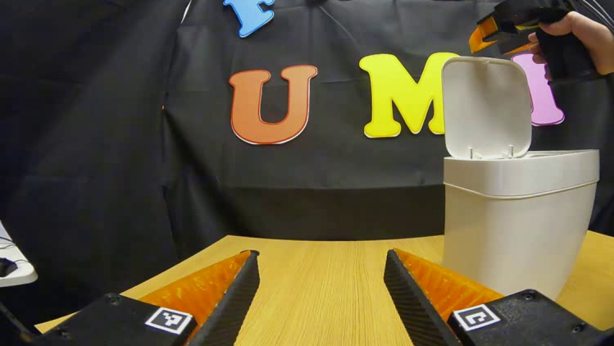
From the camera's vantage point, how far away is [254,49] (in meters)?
0.847

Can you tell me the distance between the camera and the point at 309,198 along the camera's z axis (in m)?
0.811

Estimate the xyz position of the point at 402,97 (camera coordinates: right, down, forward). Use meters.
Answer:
(0.308, -0.273, 0.768)

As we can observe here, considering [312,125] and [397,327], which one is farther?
[312,125]

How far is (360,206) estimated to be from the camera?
0.785 m

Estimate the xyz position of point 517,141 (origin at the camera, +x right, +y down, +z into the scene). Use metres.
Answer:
(0.387, -0.054, 0.366)

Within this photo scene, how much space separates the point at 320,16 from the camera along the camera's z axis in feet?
2.634

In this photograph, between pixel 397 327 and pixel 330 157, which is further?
pixel 330 157

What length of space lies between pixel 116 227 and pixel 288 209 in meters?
0.563

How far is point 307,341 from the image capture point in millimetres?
305

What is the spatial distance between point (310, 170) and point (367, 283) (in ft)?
1.443

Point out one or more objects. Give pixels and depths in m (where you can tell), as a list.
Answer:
- side table (19, 273)
- white desktop bin (517, 221): 0.209 m
- wooden desk (319, 332): 0.329 m

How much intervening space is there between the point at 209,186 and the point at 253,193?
0.163 m

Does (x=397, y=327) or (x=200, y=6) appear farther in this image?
(x=200, y=6)

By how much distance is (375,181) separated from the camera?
783mm

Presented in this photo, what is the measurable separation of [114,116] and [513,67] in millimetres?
1024

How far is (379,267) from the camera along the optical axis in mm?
546

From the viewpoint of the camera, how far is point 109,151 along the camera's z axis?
0.625 metres
